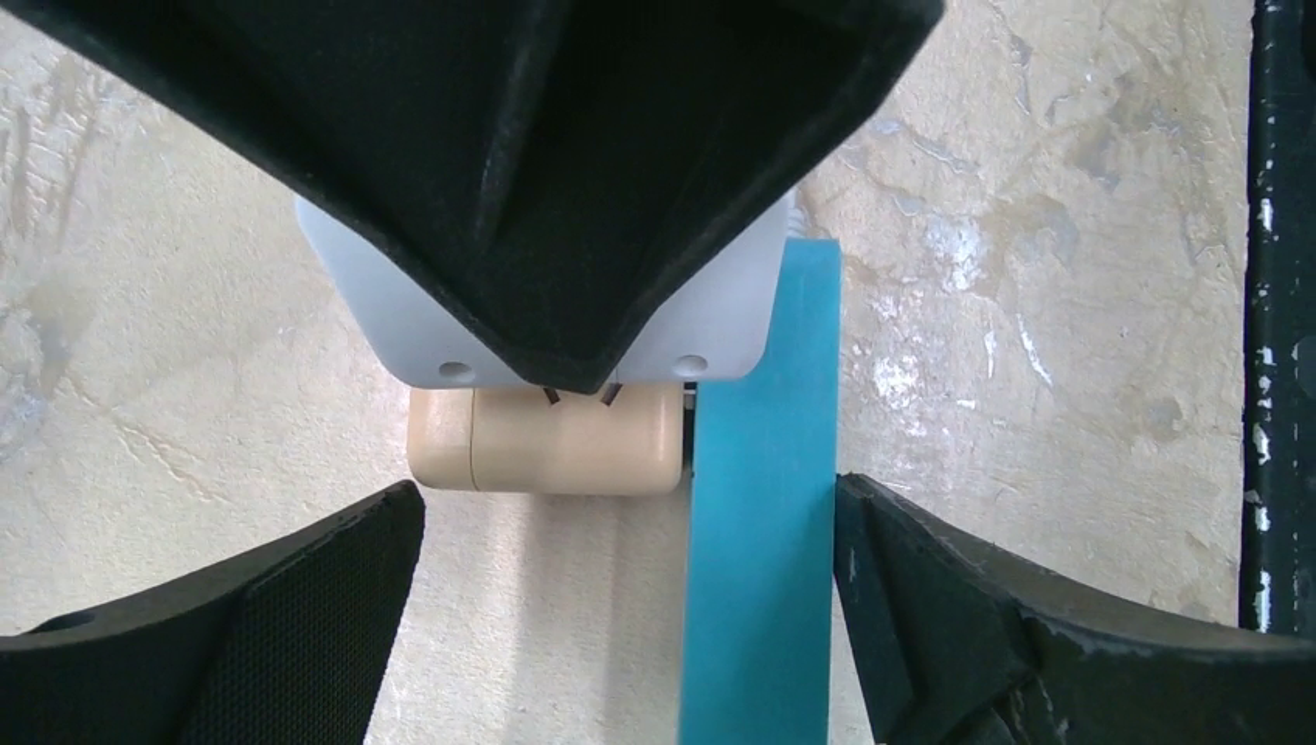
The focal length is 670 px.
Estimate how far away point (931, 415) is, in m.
0.19
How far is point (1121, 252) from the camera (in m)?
0.20
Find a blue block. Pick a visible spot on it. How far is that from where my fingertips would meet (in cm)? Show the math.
Where the fingertips would meet: at (632, 488), depth ~ 14.8 cm
Blue block: at (756, 660), depth ~ 13.5 cm
Forward = object depth - fingertip depth = 13.5 - 14.8 = -1.3 cm
Right of the fingertips ~ 2.6 cm
Down from the fingertips ~ 3.3 cm
Straight-line distance = sqrt(forward**2 + right**2 + down**2) = sqrt((-1.3)**2 + 2.6**2 + 3.3**2) = 4.4 cm
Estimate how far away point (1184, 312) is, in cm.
19.6
